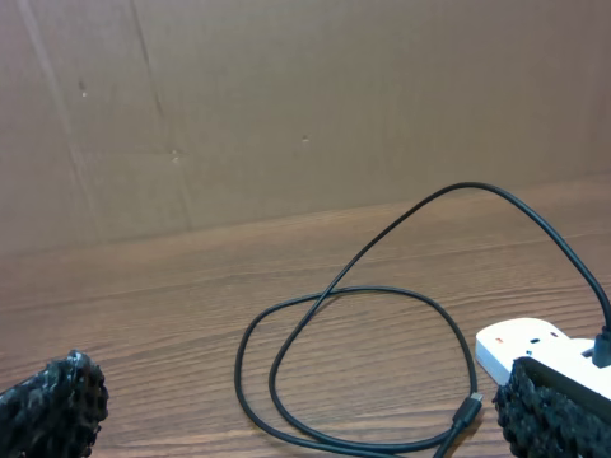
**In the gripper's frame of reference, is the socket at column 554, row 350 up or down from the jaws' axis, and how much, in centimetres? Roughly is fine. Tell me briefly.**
Shift 11 cm down.

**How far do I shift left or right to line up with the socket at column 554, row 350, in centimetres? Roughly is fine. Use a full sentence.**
Taken left-right from the claw, the socket at column 554, row 350 is located 16 cm right.

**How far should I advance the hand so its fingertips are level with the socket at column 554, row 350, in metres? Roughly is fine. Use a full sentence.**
The remaining forward travel before the fingers are even with the socket at column 554, row 350 is 0.13 m.

